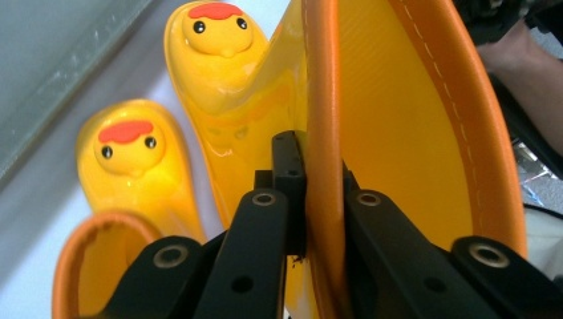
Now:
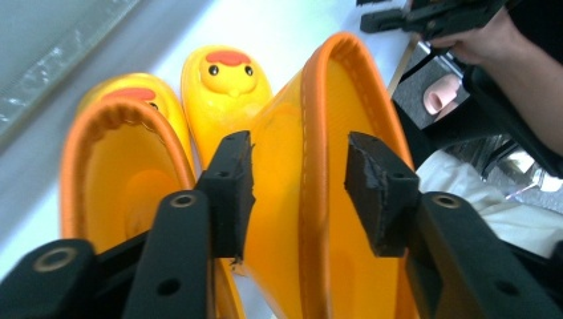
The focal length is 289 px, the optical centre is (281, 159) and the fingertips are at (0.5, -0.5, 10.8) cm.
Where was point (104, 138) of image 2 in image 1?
[95, 242]
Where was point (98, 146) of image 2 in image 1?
[89, 252]
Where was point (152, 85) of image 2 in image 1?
[149, 115]
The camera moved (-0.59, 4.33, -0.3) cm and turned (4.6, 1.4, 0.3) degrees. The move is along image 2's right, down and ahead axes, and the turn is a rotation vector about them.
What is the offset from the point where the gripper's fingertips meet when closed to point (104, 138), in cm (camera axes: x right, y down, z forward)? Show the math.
Same point in image 1: (95, 242)
Lens distortion: small
With the camera's turn undone = (95, 242) rotated by (-4.6, -1.4, -0.3) degrees = (80, 270)
Disparity in y = 270 - 138 = 132 px
Pixels from centre = 270 - 159 = 111 px
Depth = (focal length * move down - pixels from centre * move ahead) / disparity = (289 * 4.33 - 111 * (-0.3)) / 132 = (1251.37 - (-33.3)) / 132 = 1284.67 / 132 = 9.7 cm
Right of the camera = (x - centre x) * depth / focal length = (104 - 281) * 9.7 / 289 = -5.9 cm
Down from the camera = (y - centre y) * depth / focal length = (138 - 159) * 9.7 / 289 = -0.7 cm
Offset = (right, down, depth) - fingertips = (-5.9, -0.7, 9.7) - (0.5, -0.5, 10.8) = (-6.4, -0.2, -1.1) cm
Between the fingers? no
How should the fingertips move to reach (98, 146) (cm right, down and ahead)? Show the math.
Same point in image 1: (89, 252)
Lens distortion: small
With the camera's turn undone = (89, 252) rotated by (-4.6, -1.4, -0.3) degrees = (73, 281)
Disparity in y = 281 - 146 = 135 px
Pixels from centre = 281 - 159 = 122 px
Depth = (focal length * move down - pixels from centre * move ahead) / disparity = (289 * 4.33 - 122 * (-0.3)) / 135 = (1251.37 - (-36.6)) / 135 = 1287.97 / 135 = 9.5 cm
Right of the camera = (x - centre x) * depth / focal length = (98 - 281) * 9.5 / 289 = -6.0 cm
Down from the camera = (y - centre y) * depth / focal length = (146 - 159) * 9.5 / 289 = -0.4 cm
Offset = (right, down, depth) - fingertips = (-6.0, -0.4, 9.5) - (0.5, -0.5, 10.8) = (-6.5, 0.1, -1.3) cm
Between the fingers? no
